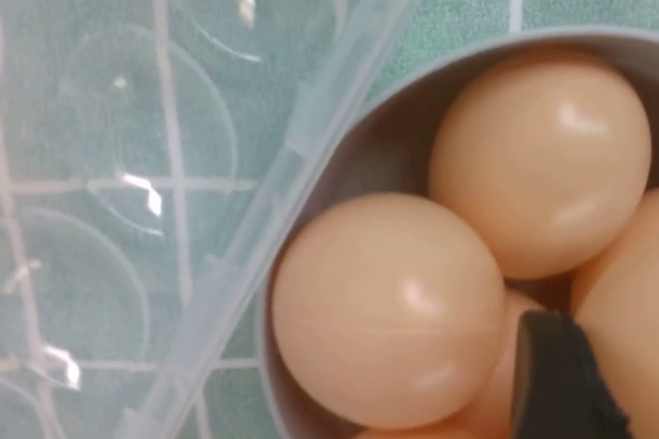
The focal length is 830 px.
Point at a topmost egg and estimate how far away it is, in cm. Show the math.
Pixel: (542, 149)
Edges: (472, 226), (626, 81)
Span in the image = √((626 − 472)² + (226 − 81)²) = 212 px
True span ≈ 3.8 cm
Depth = focal length × true span ÷ span in the image = 830 × 3.8 ÷ 212 = 14.9 cm
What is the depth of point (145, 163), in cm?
19.5
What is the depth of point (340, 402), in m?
0.146
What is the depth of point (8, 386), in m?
0.214
